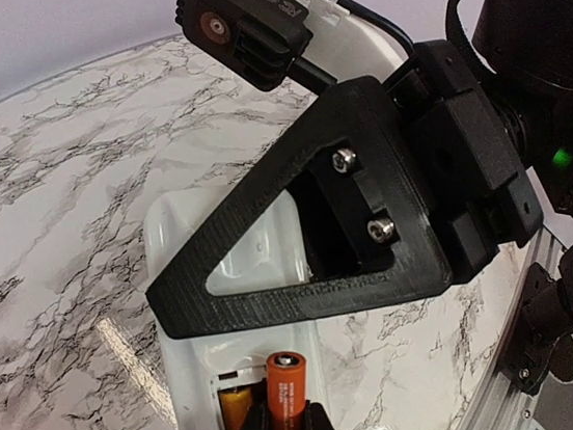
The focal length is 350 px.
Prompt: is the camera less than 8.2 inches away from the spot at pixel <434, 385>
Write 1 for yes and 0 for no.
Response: 0

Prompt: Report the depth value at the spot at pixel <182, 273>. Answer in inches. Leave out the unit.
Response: 3.3

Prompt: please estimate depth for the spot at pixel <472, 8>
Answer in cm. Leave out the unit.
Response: 41.6

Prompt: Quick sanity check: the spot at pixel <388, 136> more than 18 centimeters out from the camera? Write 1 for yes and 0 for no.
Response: 0

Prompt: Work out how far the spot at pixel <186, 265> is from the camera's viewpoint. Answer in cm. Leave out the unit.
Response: 8.6

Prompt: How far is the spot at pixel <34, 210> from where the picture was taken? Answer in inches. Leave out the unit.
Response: 12.0

